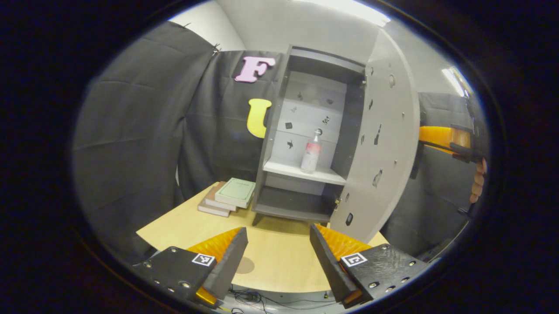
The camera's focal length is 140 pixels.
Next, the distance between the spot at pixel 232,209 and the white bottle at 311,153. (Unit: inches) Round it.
Around 20 inches, point to point.

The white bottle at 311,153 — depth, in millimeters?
Roughly 562 millimeters.

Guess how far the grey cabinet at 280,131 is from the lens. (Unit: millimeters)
About 790 millimeters from the camera.

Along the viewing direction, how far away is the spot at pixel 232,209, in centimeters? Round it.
Roughly 65 centimeters.

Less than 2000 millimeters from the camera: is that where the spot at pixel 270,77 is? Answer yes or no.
yes

